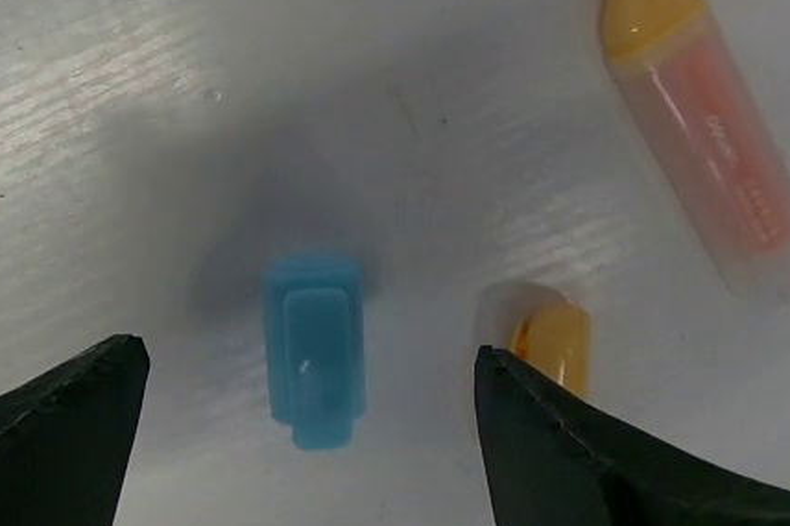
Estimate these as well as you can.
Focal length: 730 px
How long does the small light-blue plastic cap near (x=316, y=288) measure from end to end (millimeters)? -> 48 millimeters
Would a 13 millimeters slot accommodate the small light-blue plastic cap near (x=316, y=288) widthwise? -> no
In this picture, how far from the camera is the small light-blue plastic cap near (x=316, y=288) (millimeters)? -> 169 millimeters
